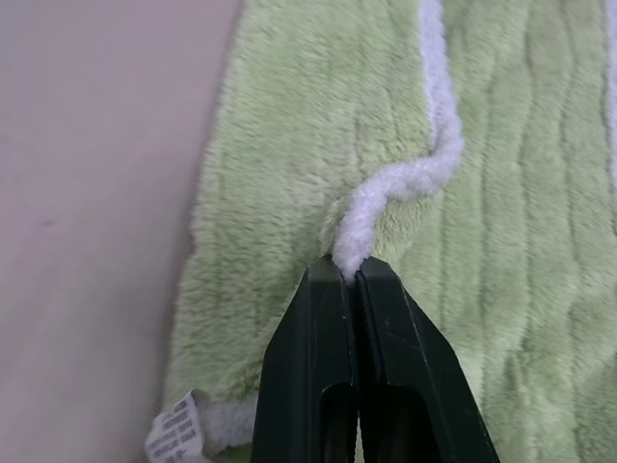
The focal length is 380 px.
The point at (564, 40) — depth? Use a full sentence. The photo places the point at (564, 40) at a depth of 13.1 centimetres.
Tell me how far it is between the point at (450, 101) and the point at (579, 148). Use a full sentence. The estimated distance from the point at (579, 148) to the point at (450, 101) is 4.3 centimetres.
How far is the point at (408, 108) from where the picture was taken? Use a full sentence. From the viewpoint of this photo, the point at (408, 108) is 11.7 centimetres away.
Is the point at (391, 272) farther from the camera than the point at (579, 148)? No.
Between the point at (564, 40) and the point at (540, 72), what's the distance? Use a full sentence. The 3D distance between the point at (564, 40) and the point at (540, 72) comes to 1.7 centimetres.
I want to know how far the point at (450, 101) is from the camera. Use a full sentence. Measured from the camera, the point at (450, 101) is 12.2 centimetres away.
